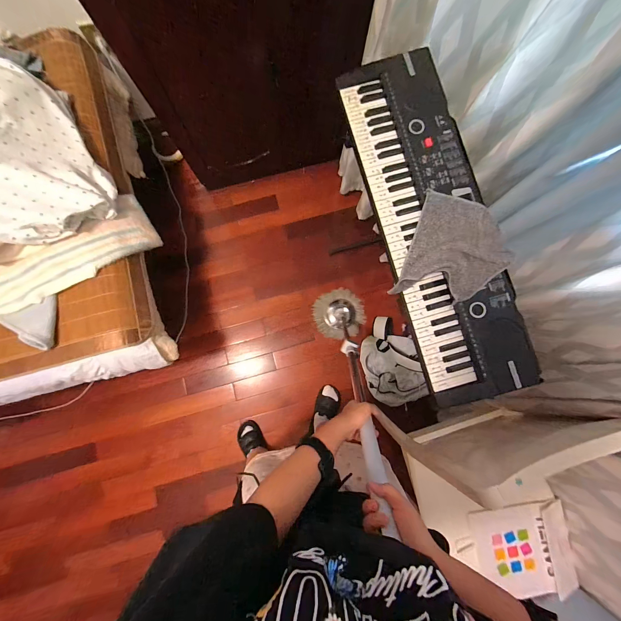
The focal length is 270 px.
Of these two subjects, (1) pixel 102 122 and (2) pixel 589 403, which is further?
(1) pixel 102 122

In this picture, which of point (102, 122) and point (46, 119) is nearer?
point (46, 119)

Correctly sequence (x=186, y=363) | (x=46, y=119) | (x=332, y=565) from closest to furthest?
(x=332, y=565) → (x=46, y=119) → (x=186, y=363)

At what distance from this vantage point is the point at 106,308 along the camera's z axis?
2.851 ft

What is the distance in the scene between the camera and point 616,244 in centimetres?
51.5

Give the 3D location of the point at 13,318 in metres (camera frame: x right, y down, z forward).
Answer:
(-0.931, 0.026, 0.842)

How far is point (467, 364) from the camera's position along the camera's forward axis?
54.3 cm

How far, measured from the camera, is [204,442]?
138.0 centimetres

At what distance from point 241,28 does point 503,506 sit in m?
1.922

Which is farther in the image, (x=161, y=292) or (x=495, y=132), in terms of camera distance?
(x=161, y=292)

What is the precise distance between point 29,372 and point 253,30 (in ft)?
4.792

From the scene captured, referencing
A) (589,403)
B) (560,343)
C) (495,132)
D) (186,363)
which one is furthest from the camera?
(186,363)

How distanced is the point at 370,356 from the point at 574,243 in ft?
2.873

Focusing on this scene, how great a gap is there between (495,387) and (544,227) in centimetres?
42.7

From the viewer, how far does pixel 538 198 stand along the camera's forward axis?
1.709 feet

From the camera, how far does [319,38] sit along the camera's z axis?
1116mm

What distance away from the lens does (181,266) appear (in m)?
1.419

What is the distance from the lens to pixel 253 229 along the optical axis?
5.298 ft

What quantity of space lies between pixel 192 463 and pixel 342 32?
2.086m

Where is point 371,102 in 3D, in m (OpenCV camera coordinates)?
(0.135, -0.462, 0.596)

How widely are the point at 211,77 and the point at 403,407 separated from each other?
1699 mm

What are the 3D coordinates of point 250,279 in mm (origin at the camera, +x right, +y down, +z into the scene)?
(-322, -169, 1445)

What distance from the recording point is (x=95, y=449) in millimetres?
1374
